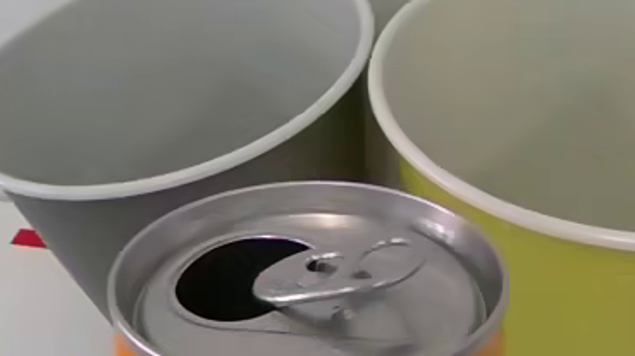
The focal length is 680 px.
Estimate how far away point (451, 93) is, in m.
0.349
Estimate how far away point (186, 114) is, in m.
0.454
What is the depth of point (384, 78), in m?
0.287
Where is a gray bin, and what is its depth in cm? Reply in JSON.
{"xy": [162, 92], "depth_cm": 44.1}
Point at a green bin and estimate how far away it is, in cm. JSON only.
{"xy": [565, 152], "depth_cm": 39.8}
